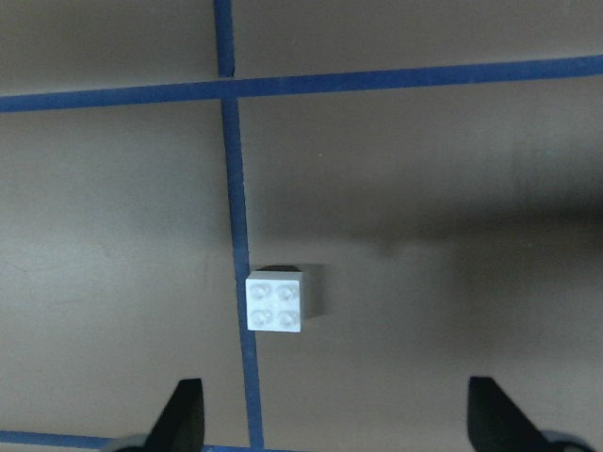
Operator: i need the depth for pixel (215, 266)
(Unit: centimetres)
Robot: 27.6 centimetres.
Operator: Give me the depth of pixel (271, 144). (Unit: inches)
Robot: 10.1 inches.
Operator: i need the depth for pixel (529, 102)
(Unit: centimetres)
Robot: 23.5 centimetres.
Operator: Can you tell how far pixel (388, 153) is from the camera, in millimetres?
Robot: 249 millimetres.
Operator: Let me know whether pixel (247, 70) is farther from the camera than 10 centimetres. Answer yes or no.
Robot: Yes.
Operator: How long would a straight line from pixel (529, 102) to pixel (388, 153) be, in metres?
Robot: 0.079 metres.
